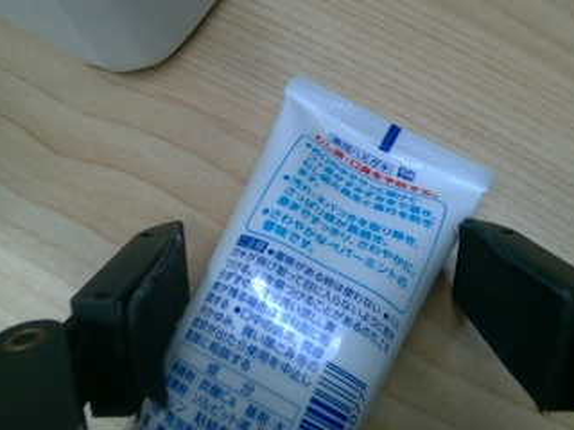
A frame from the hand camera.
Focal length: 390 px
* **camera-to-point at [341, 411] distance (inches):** 3.1
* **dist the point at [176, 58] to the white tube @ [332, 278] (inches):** 3.4
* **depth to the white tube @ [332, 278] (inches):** 3.4
